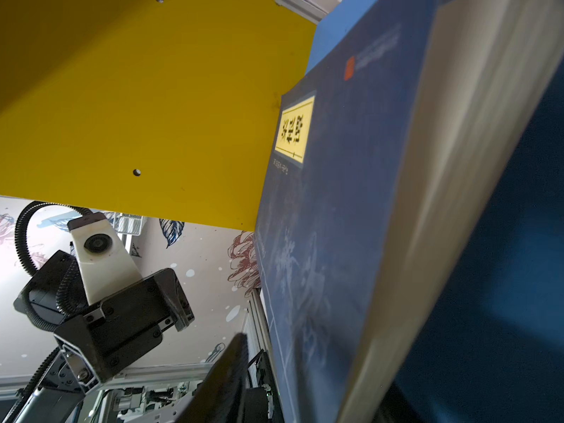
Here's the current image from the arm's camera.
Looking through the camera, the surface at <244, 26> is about 205 mm away.
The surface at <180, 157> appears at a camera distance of 220 mm.
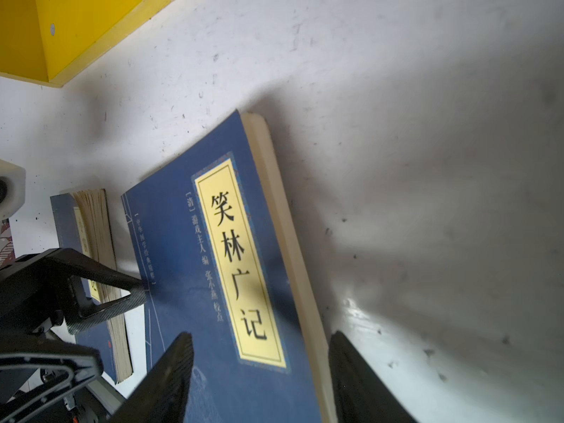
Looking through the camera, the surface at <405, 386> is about 110 mm away.
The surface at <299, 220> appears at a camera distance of 123 mm.
